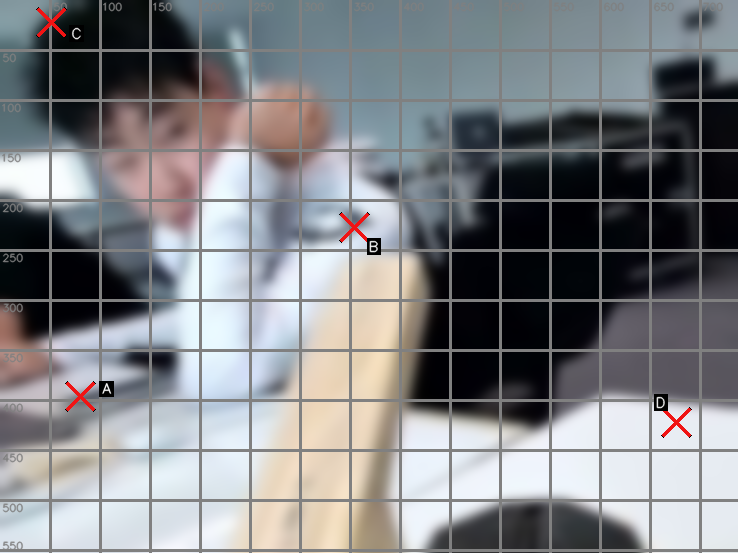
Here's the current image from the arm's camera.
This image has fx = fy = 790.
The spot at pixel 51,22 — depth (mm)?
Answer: 1019 mm.
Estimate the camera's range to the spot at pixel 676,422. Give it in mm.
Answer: 577 mm.
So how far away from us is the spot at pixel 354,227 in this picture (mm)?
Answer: 1007 mm.
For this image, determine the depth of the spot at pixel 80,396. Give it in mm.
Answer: 1116 mm.
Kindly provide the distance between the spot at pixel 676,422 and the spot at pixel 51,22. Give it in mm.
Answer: 795 mm.
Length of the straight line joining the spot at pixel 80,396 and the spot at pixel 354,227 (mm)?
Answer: 427 mm.
